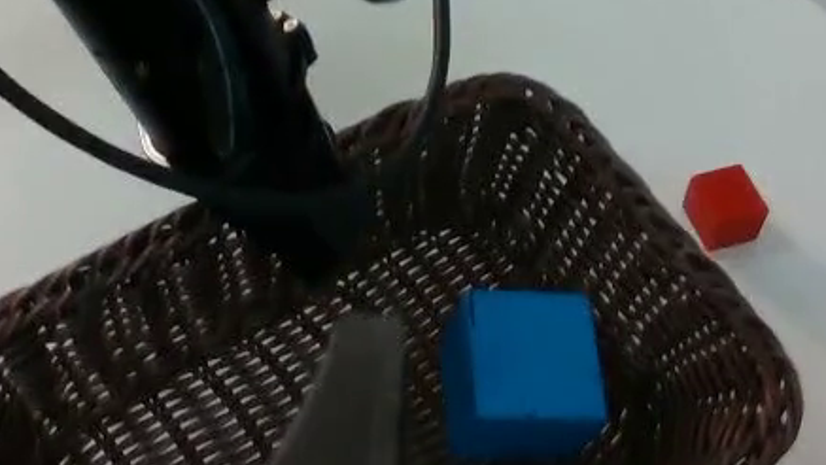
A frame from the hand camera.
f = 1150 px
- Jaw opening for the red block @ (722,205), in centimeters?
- 3.5 cm
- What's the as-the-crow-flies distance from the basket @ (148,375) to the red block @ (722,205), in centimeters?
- I get 28.9 cm.
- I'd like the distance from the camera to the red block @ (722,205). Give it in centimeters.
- Around 57.4 cm.
